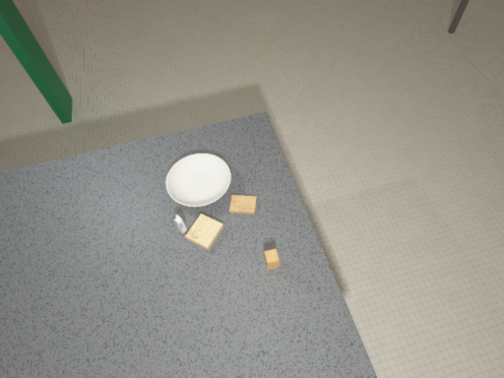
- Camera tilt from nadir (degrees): 34
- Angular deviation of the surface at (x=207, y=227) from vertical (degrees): 89
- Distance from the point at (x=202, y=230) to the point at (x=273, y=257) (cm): 20.5
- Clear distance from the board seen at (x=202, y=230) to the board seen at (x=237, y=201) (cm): 4.5
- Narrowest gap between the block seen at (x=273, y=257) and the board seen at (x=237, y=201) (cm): 13.1
